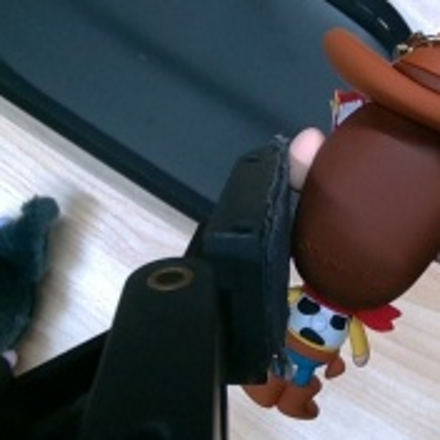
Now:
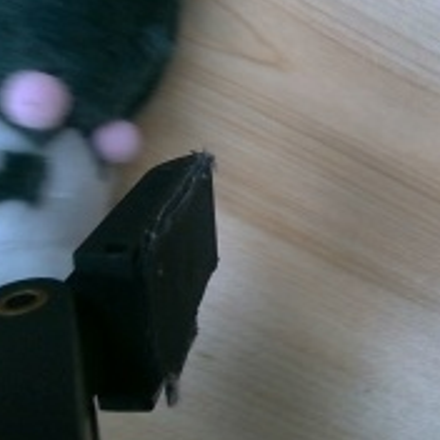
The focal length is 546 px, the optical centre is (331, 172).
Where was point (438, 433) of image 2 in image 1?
out of view
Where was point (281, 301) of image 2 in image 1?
out of view
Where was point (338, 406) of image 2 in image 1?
out of view
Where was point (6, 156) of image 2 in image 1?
out of view
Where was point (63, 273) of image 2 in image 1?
on the gripper
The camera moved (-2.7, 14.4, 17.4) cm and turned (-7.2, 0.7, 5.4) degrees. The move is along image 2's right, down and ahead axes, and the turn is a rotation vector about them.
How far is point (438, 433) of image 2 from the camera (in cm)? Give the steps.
In image 1: out of view, so can't triangulate
Estimated depth ≈ 15.0 cm
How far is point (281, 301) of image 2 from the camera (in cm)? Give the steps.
In image 1: out of view, so can't triangulate
Estimated depth ≈ 14.6 cm
